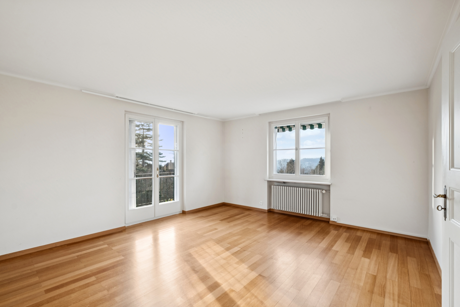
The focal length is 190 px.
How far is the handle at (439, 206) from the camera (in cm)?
118.7
